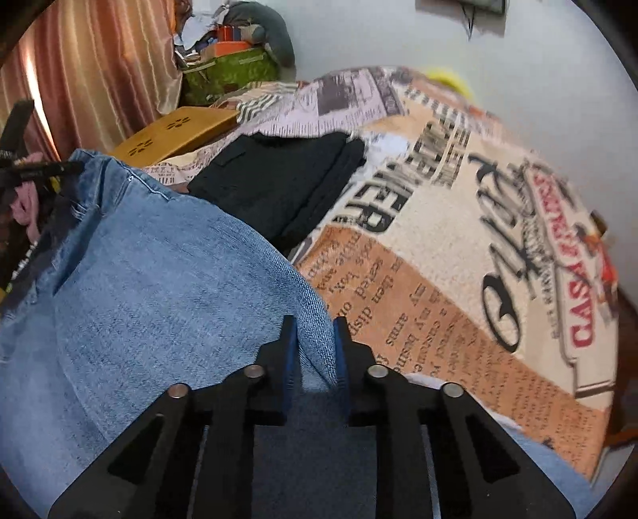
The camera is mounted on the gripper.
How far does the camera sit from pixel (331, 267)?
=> around 150 mm
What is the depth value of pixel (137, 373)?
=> around 115 mm
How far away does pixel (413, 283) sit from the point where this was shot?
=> around 145 mm
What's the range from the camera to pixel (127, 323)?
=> around 131 mm
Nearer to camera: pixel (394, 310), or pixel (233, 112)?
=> pixel (394, 310)
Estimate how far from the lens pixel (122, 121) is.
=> around 949 mm
